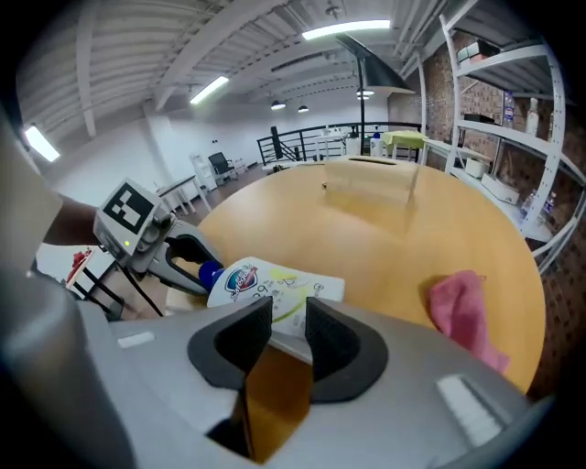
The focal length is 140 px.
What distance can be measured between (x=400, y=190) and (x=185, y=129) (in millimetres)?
4865

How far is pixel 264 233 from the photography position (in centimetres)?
28.7

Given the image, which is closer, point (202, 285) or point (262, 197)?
point (202, 285)

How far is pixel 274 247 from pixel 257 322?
0.552 ft

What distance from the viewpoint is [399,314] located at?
117mm

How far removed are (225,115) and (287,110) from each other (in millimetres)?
2822

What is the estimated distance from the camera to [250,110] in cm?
415.3

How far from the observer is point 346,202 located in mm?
312

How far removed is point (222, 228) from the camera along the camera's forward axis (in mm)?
338

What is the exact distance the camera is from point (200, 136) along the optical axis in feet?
10.399

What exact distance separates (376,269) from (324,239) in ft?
0.321

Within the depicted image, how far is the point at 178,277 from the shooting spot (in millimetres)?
152

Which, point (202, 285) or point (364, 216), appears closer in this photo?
point (202, 285)

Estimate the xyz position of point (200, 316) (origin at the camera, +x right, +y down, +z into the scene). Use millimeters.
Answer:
(-50, 48, 62)

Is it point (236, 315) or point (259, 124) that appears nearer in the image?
point (236, 315)

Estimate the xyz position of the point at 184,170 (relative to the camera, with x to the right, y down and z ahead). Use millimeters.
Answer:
(-2880, -1614, 3056)

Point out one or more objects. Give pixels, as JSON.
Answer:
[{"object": "pink cloth", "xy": [461, 311]}, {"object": "dispenser", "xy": [274, 284]}]

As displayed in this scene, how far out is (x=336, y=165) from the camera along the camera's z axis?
0.339 m
